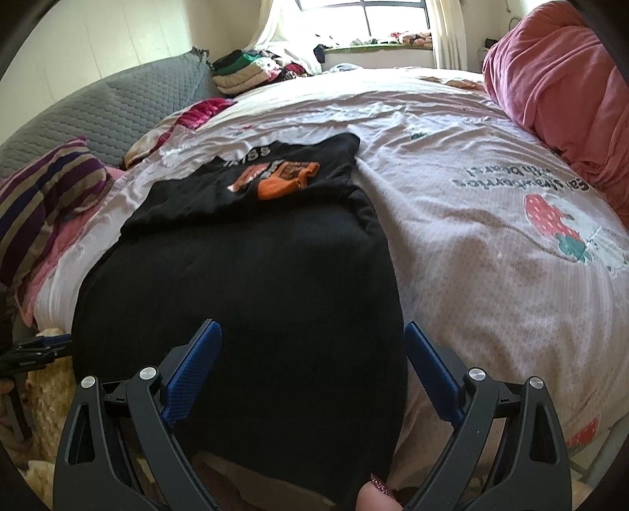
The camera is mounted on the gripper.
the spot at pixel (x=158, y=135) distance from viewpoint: 83.9 cm
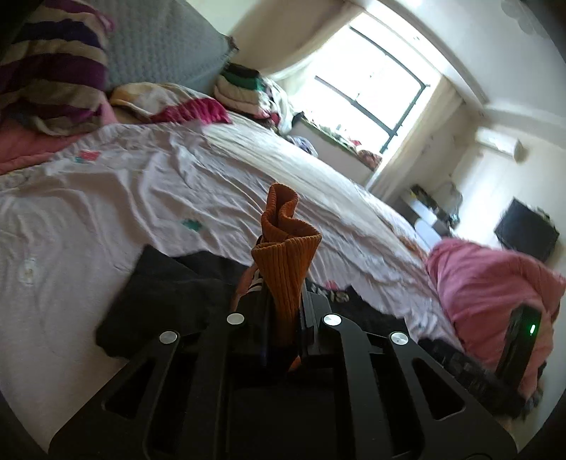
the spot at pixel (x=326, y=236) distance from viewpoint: 58.6 cm
